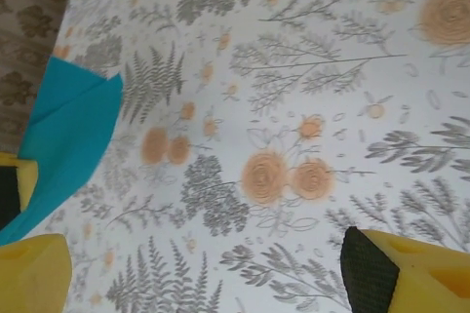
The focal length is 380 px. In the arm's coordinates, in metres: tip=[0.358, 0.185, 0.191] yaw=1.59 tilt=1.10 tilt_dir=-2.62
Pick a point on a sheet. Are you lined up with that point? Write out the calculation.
Sheet: at (303, 28)
Spot straight below the gripper: (426, 265)
Offset right in the picture ≈ -0.046 m
Offset up in the picture ≈ 0.183 m
Picture right, in the arm's axes = (cos(yaw), sin(yaw)) = (cos(1.59), sin(1.59)) = (-0.019, 1.000)
Picture up, in the arm's axes = (-sin(yaw), cos(yaw)) = (-1.000, -0.019)
Move = offset right × picture right + offset up × picture up = -0.046 × (-0.019, 1.000) + 0.183 × (-1.000, -0.019) = (-0.182, -0.049) m
New position = tip + move = (0.358, 0.185) + (-0.182, -0.049) = (0.176, 0.136) m
Distance to move = √((-0.182)² + (-0.049)²) = 0.188 m
Lined up (within 0.02 m)? 0.188 ≥ 0.02, so no
